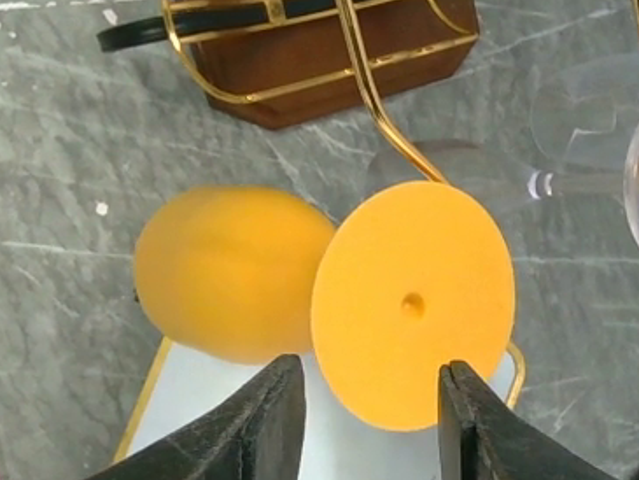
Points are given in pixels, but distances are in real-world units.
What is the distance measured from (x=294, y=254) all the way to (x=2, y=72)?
0.791ft

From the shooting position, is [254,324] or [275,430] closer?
[275,430]

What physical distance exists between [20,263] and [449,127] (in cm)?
31.1

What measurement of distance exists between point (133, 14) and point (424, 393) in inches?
12.67

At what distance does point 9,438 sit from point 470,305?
32.5 centimetres

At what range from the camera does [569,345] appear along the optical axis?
0.606 m

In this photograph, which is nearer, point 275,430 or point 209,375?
point 275,430

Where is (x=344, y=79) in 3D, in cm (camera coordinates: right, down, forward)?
(1.8, -10.8, 47.5)

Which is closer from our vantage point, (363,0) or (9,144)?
(9,144)

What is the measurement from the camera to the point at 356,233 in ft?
0.635

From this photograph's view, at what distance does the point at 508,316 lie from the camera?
0.222m

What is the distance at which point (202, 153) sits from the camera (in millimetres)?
456

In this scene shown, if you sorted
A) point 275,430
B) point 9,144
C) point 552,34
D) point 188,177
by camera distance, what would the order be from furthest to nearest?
point 552,34 > point 188,177 > point 9,144 > point 275,430

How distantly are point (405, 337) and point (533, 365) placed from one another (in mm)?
426

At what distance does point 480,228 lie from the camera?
0.215 metres

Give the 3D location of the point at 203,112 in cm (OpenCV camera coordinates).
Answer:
(-7.2, -8.0, 45.3)

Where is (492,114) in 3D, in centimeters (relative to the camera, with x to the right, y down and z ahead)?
(13.9, -10.0, 54.6)

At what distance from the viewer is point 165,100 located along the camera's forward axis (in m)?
0.444

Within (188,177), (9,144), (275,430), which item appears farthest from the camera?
(188,177)

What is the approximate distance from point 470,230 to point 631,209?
0.075 m

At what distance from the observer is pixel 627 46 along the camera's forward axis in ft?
1.971

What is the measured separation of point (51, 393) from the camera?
16.92 inches

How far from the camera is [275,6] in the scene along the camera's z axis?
0.427 meters
